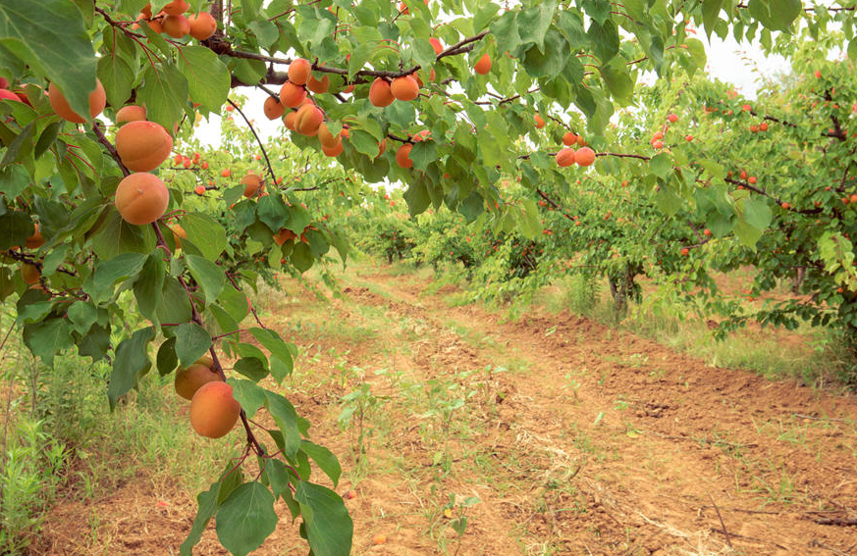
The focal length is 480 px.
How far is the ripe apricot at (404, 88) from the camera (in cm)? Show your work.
Edges: (390, 88), (419, 88)
Actual size ≈ 6.9 cm
Apparent size = 419 - 390 = 29 px
Distance from the camera = focal length × actual size / apparent size = 480 × 6.9 / 29 = 114.2 cm
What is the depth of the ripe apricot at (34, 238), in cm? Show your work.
Edges: (38, 224), (26, 247)
Actual size ≈ 7.3 cm
Apparent size = √((38 - 26)² + (247 - 224)²) = 26 px
Distance from the camera = focal length × actual size / apparent size = 480 × 7.3 / 26 = 134.8 cm
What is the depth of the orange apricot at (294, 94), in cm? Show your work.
Edges: (279, 90), (304, 101)
Actual size ≈ 7.0 cm
Apparent size = √((304 - 279)² + (101 - 90)²) = 27 px
Distance from the camera = focal length × actual size / apparent size = 480 × 7.0 / 27 = 124.4 cm
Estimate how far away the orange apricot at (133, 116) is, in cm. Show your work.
Edges: (115, 117), (146, 111)
Actual size ≈ 5.2 cm
Apparent size = √((146 - 115)² + (117 - 111)²) = 32 px
Distance from the camera = focal length × actual size / apparent size = 480 × 5.2 / 32 = 78.0 cm
